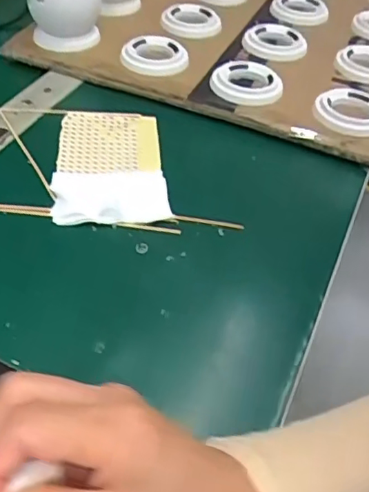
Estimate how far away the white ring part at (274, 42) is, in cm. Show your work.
Opposite edges: (241, 39), (307, 47)
Actual size ≈ 7.6 cm
Size in pixels = √((307 - 241)² + (47 - 39)²) = 66 px
Focal length ≈ 550 px
Distance from the camera = focal length × actual size / size in pixels = 550 × 7.6 / 66 = 63.3 cm
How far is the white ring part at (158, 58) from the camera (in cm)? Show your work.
Opposite edges: (120, 54), (189, 59)
Actual size ≈ 7.4 cm
Size in pixels = √((189 - 120)² + (59 - 54)²) = 69 px
Distance from the camera = focal length × actual size / size in pixels = 550 × 7.4 / 69 = 59.0 cm
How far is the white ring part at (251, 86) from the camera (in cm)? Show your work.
Opposite edges: (209, 81), (283, 86)
Actual size ≈ 7.5 cm
Size in pixels = √((283 - 209)² + (86 - 81)²) = 74 px
Distance from the camera = focal length × actual size / size in pixels = 550 × 7.5 / 74 = 55.7 cm
